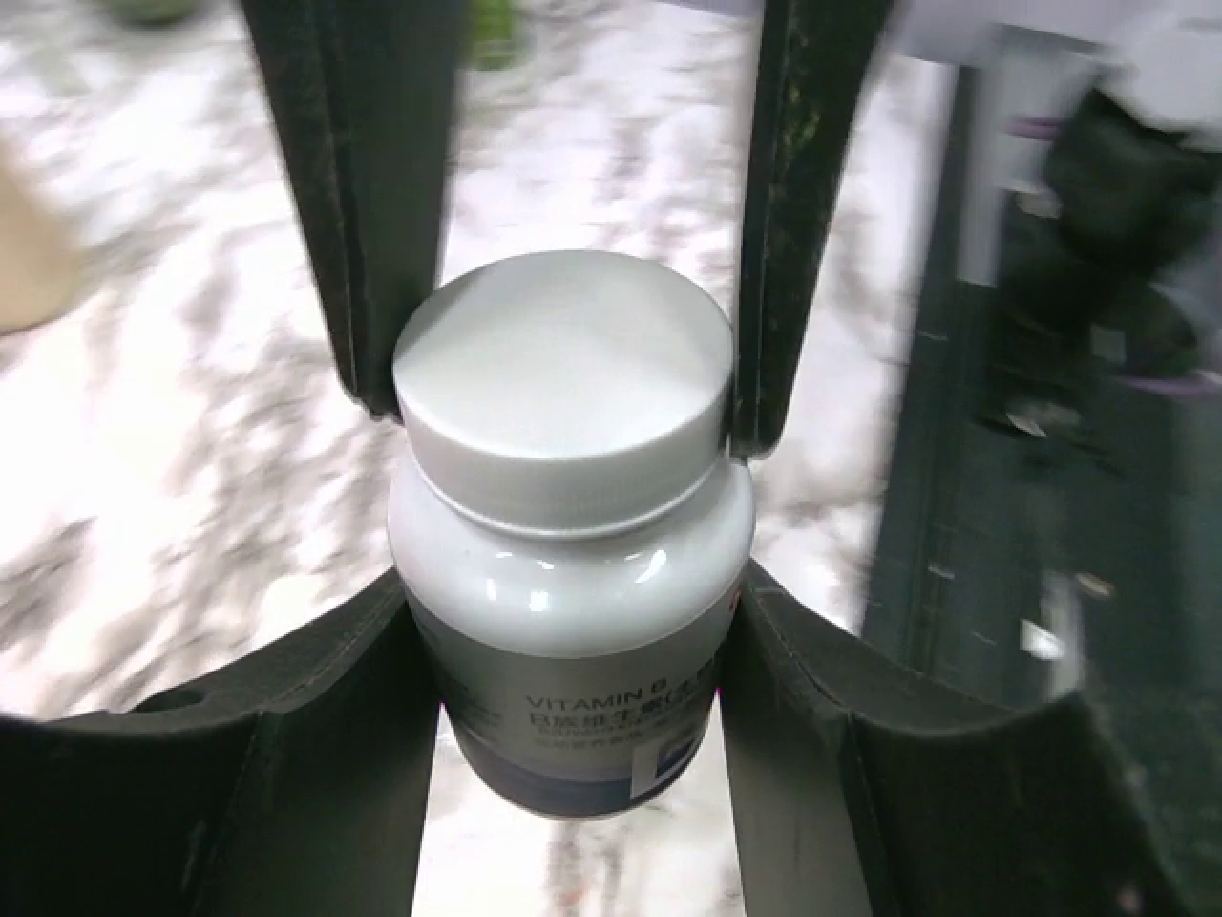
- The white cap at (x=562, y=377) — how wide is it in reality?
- 3.4 cm.
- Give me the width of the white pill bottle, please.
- 4.6 cm.
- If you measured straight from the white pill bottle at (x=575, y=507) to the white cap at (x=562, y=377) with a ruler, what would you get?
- 1.4 cm.
